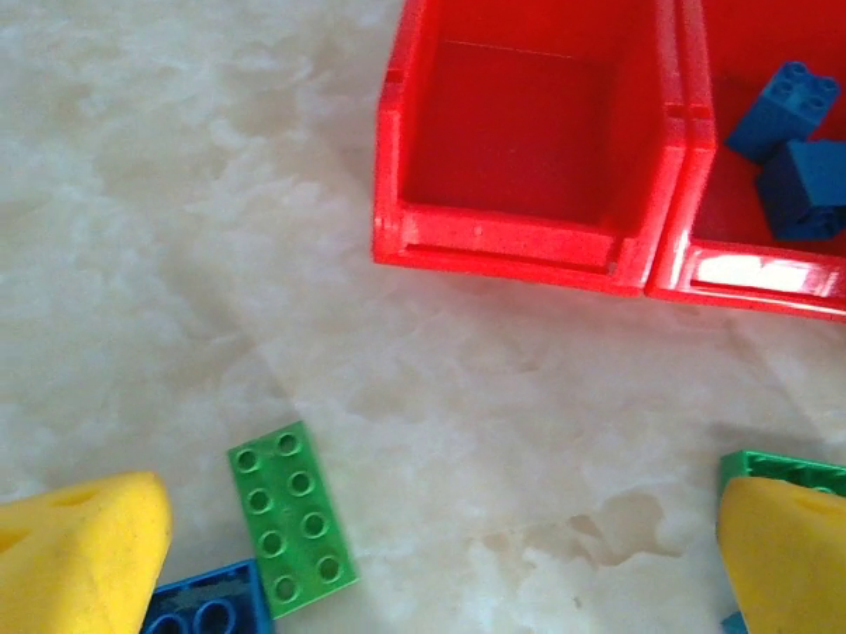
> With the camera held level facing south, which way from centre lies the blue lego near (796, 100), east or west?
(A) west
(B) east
(A)
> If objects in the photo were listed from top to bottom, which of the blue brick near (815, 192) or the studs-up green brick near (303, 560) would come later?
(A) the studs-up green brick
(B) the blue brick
(A)
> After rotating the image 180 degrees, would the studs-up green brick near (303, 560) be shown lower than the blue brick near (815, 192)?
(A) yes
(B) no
(B)
